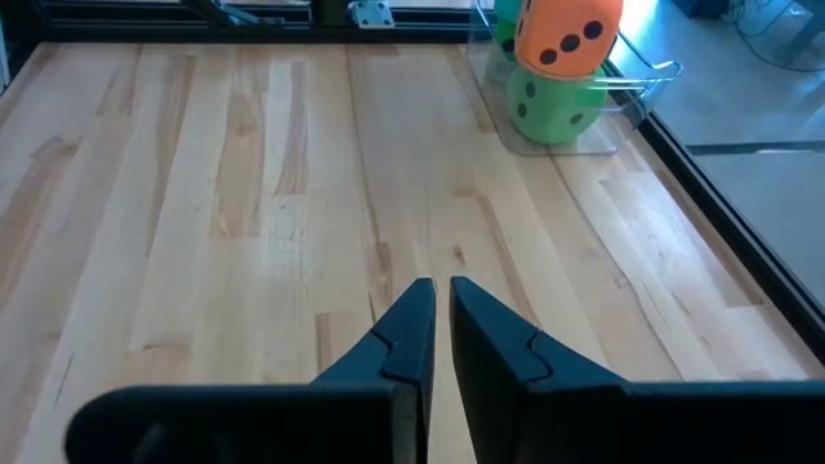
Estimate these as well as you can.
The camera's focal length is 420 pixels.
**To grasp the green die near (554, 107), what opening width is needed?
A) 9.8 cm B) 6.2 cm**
A

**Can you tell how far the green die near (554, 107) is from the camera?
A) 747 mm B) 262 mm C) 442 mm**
C

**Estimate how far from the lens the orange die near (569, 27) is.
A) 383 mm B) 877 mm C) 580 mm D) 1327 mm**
A

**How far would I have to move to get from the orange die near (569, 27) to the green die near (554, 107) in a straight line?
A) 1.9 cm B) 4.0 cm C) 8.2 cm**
C

